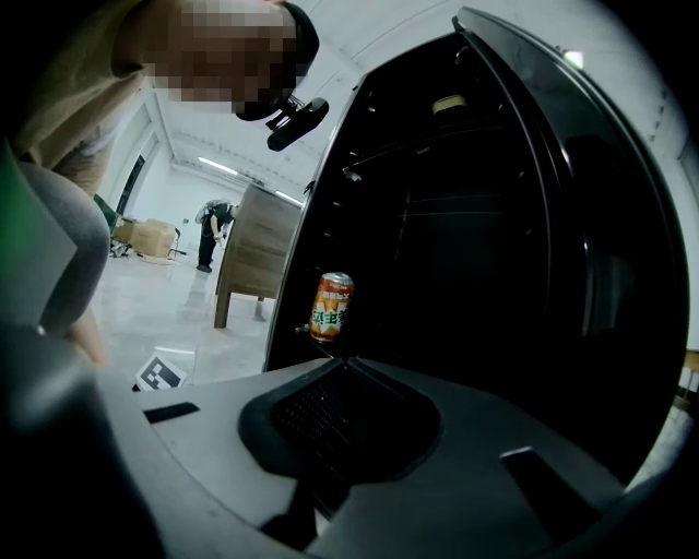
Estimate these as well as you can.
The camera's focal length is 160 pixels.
<question>Let me know the depth of the orange can at (333, 307).</question>
<answer>~0.26 meters</answer>
<question>Range to pixel (304, 137)?</question>
<answer>~2.69 meters</answer>
<question>I'd like the distance from the camera to pixel (250, 163).</question>
<answer>~3.72 meters</answer>
